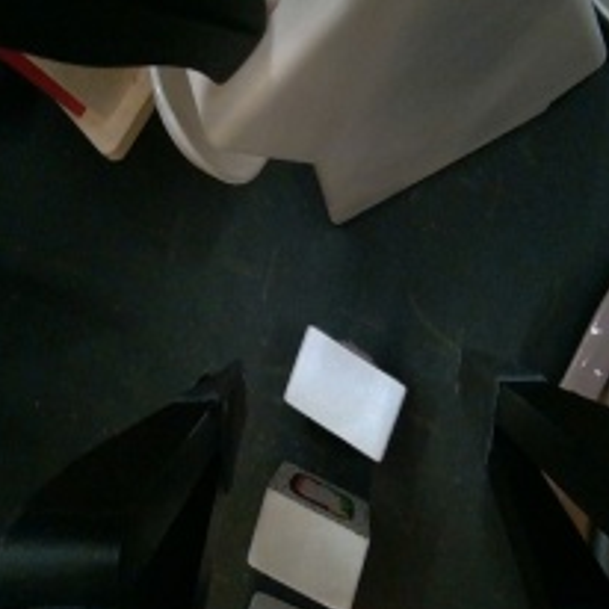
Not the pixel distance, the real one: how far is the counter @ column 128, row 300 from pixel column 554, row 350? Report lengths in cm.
18.0 centimetres.

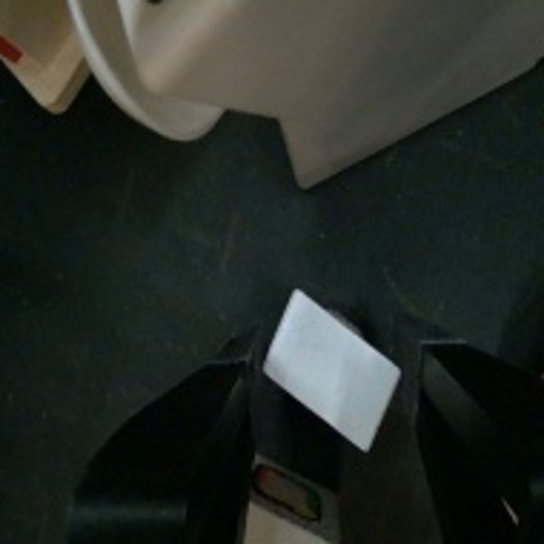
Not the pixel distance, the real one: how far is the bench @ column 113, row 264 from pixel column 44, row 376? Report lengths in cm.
4.5 centimetres.

